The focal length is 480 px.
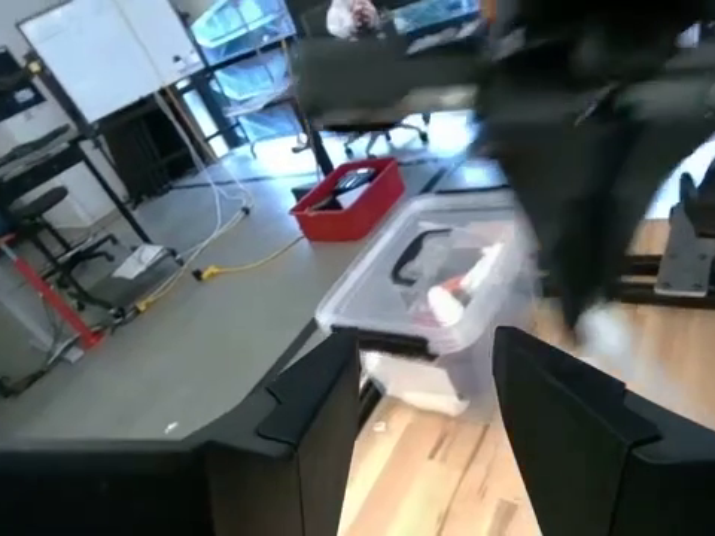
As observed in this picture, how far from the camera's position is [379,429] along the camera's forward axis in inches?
22.70

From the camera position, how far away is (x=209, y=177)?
520.7cm

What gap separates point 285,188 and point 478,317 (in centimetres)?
384.8

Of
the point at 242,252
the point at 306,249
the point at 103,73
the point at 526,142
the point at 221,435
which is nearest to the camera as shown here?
the point at 221,435

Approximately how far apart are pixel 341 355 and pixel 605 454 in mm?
46

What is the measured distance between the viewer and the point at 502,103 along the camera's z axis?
0.480 ft

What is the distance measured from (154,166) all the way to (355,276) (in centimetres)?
509.4

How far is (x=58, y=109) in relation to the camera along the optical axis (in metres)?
3.11

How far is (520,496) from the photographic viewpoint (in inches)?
17.54

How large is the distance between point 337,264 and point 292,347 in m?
0.68

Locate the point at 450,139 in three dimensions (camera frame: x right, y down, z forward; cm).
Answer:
(71.9, -99.2, 369.6)

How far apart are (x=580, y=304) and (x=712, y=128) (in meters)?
0.07

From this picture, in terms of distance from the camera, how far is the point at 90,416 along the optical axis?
2.32 meters

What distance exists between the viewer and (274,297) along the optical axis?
8.802 ft

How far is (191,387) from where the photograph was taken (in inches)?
87.70

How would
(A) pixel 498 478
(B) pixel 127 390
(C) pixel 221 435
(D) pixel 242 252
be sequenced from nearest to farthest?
(C) pixel 221 435, (A) pixel 498 478, (B) pixel 127 390, (D) pixel 242 252

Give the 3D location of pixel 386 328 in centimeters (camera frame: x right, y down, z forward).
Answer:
(2.8, 5.8, 46.4)

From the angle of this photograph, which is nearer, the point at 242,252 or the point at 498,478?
the point at 498,478

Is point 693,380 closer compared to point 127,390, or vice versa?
point 693,380

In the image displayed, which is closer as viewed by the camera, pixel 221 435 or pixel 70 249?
pixel 221 435

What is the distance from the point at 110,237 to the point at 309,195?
1.83 metres

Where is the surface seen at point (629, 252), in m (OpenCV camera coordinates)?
(0.091, -0.005, 0.157)

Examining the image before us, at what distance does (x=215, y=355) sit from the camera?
2.39m
